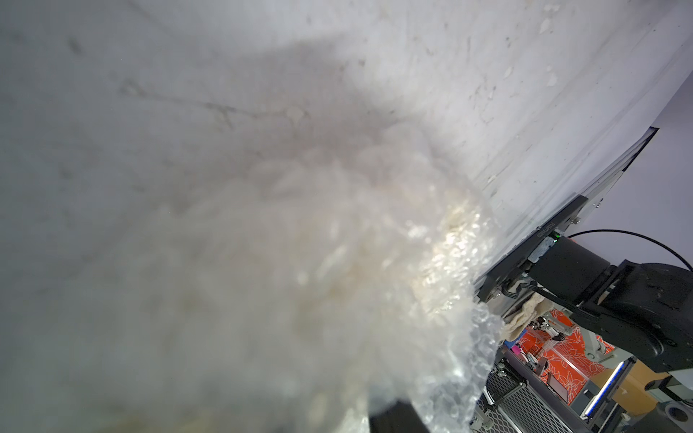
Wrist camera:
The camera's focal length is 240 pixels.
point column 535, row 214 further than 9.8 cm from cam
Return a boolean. True
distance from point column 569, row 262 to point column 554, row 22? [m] 0.344 m.
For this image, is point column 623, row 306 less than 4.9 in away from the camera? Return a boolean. False
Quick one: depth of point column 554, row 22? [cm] 8.1 cm.
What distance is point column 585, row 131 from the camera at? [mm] 164 mm.
